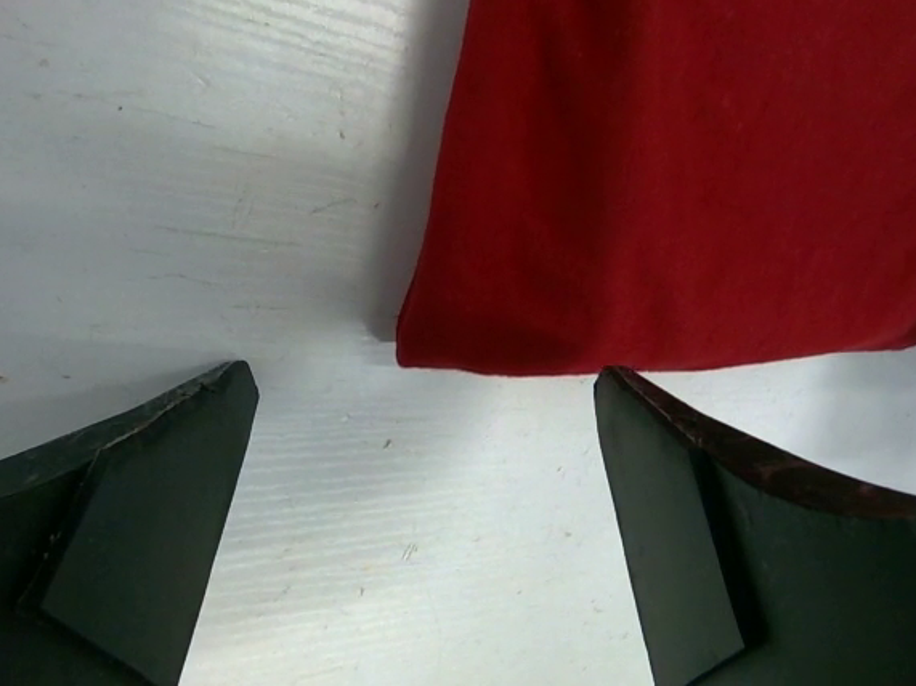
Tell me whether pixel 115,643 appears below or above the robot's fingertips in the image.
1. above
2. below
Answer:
2.
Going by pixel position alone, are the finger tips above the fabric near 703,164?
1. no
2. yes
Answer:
1.
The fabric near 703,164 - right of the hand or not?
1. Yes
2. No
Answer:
1.
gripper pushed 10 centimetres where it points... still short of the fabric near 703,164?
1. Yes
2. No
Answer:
2.
